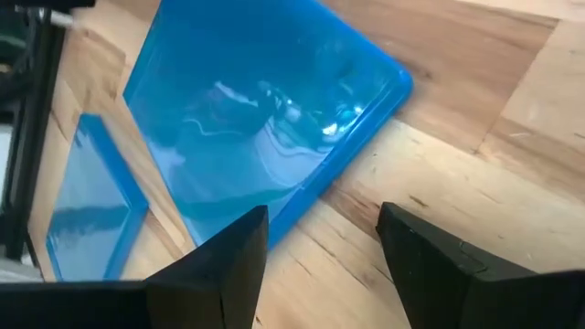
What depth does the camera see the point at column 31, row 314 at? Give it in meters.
0.035
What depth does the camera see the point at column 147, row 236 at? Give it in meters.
0.221
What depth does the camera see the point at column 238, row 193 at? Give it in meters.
0.152
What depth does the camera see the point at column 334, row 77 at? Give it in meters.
0.120
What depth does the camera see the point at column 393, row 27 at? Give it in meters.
0.111
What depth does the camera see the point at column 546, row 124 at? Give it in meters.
0.084
